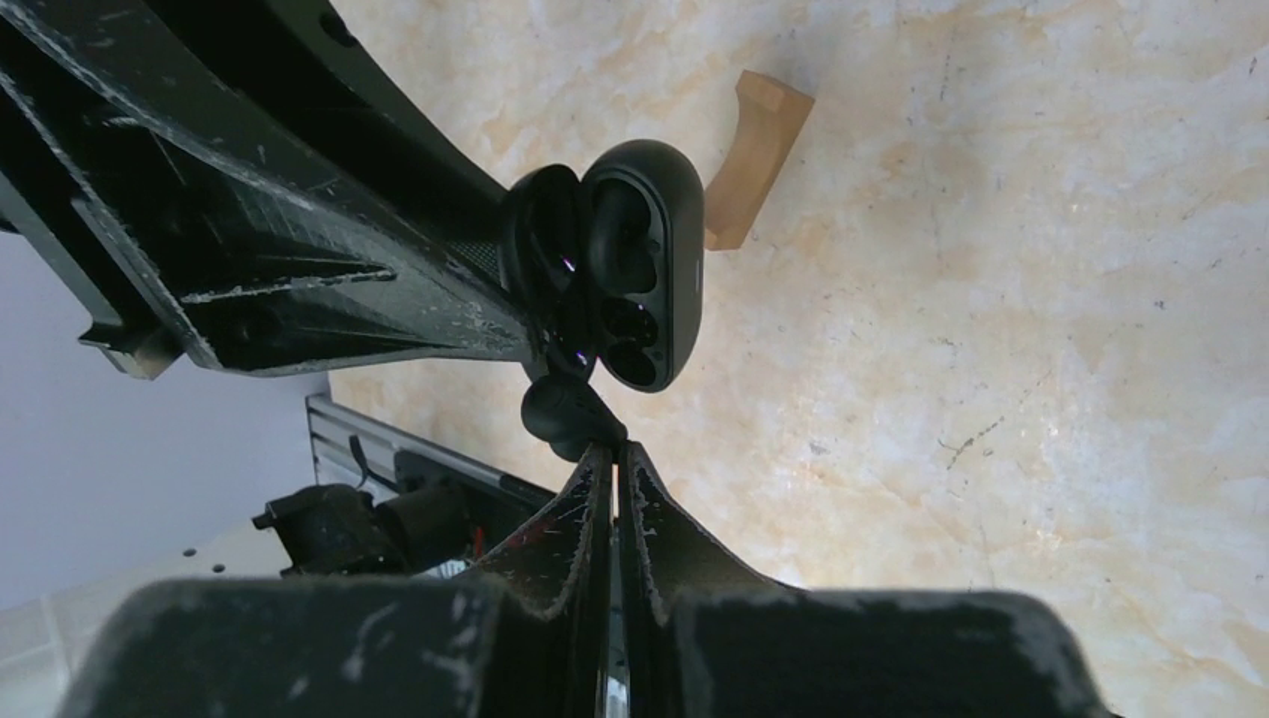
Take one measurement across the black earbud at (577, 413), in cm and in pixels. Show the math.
Actual size ~ 1.6 cm
Edges: (547, 444), (596, 395)
Size in the image = sqrt((596 - 547)**2 + (444 - 395)**2) = 69 px
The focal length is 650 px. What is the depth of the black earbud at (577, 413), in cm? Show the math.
Depth = focal length * actual size / size in the image = 650 * 1.6 / 69 = 15.1 cm
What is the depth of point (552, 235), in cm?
14.2
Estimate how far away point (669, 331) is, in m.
0.154
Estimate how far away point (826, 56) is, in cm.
27.2
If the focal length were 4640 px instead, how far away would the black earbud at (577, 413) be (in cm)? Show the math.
Depth = focal length * actual size / size in the image = 4640 * 1.6 / 69 = 107.6 cm
